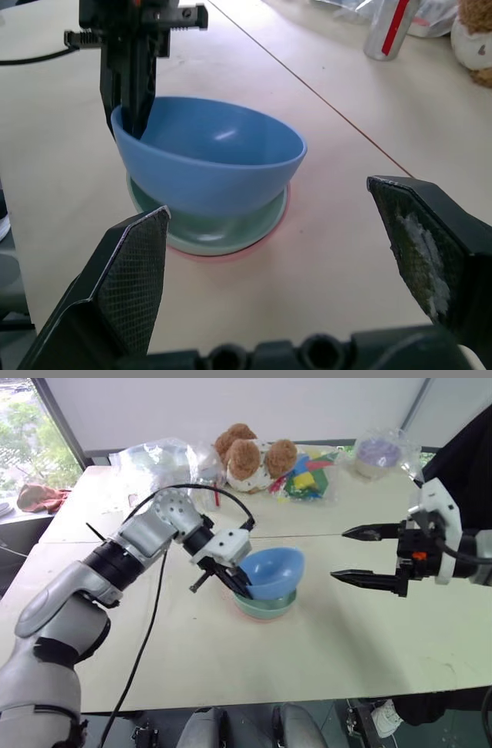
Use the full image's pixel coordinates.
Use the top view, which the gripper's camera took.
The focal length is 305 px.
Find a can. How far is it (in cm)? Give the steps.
Pixel: (389, 27)
Opposite edges: (373, 19), (406, 34)
Apparent size = √((406 − 373)² + (34 − 19)²) = 36 px
Actual size ≈ 5.1 cm
Distance from the camera = focal length × actual size / apparent size = 305 × 5.1 / 36 = 43.2 cm
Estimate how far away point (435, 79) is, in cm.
44.4
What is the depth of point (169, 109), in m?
0.216
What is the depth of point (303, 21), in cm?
52.3
